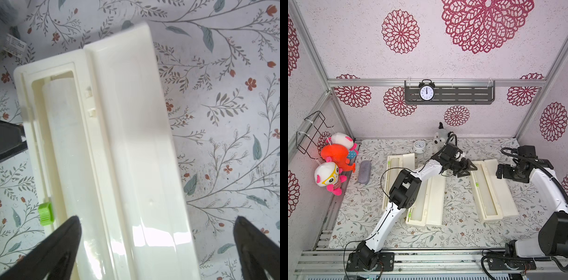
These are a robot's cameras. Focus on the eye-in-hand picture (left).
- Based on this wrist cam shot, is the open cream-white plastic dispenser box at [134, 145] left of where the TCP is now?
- Yes.
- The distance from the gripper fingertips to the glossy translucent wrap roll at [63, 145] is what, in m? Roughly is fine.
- Approx. 0.15 meters.
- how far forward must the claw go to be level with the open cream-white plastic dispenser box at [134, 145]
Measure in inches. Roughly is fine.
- Approx. 4 inches.
